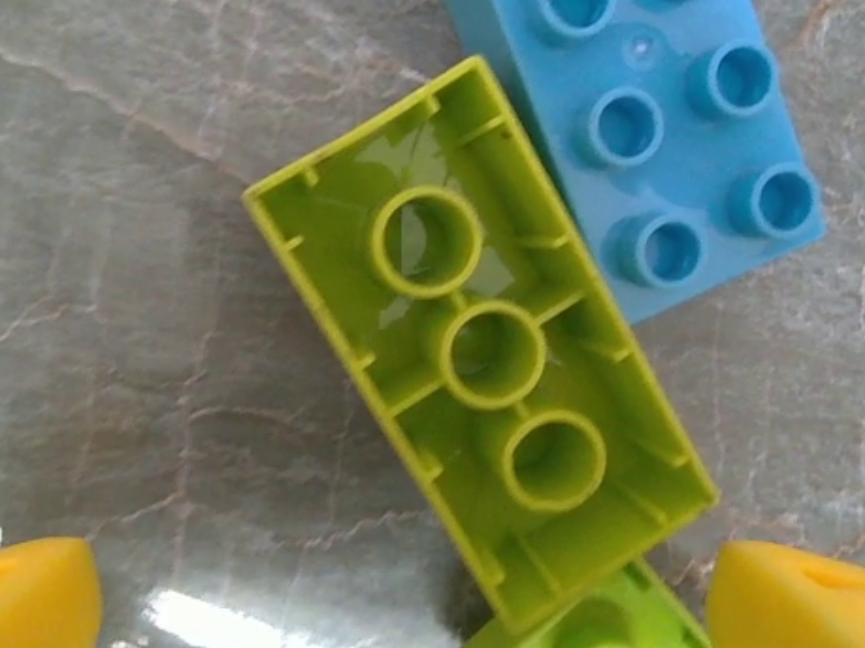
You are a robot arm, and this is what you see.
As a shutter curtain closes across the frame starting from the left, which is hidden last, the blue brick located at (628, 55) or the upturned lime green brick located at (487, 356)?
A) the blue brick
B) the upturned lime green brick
A

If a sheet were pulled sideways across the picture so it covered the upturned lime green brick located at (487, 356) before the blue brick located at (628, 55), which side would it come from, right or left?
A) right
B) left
B

